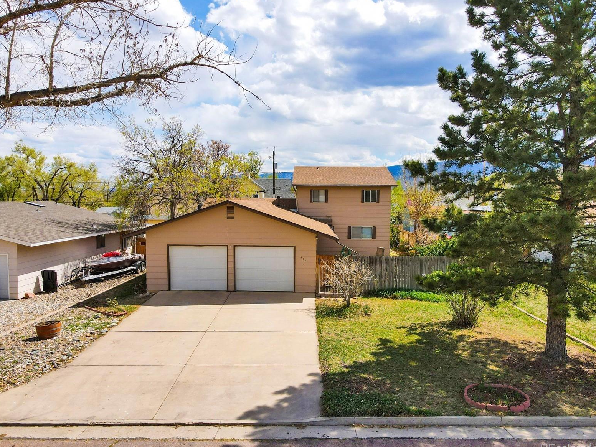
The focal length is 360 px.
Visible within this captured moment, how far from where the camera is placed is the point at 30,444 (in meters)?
5.33

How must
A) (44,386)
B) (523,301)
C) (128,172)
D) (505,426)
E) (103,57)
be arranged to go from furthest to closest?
(128,172)
(523,301)
(44,386)
(505,426)
(103,57)

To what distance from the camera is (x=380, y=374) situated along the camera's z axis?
7.41 meters

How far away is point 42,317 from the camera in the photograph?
11441mm

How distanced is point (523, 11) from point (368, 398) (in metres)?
8.38

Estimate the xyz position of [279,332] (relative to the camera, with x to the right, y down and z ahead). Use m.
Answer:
(-0.53, 3.08, 10.13)

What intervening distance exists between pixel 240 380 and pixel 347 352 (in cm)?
276

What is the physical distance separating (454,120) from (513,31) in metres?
2.16

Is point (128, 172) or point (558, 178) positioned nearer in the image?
point (558, 178)

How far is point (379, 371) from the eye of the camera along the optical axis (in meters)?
7.55

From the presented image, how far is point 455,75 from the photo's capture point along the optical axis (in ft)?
28.3

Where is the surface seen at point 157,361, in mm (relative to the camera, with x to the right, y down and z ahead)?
(-3224, 3171, 8235)

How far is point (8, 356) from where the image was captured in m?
8.22

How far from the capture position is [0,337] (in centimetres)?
948

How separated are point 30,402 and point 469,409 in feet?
25.3

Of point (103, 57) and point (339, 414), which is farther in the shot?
point (339, 414)

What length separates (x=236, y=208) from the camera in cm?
1464

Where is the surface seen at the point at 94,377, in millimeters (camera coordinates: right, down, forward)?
(-4188, 3176, 7378)

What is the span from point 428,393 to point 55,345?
877cm

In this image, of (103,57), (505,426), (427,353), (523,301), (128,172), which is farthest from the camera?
(128,172)

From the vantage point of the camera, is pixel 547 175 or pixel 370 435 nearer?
pixel 370 435

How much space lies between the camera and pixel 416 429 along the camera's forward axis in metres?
5.64

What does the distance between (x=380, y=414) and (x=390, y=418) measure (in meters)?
0.18
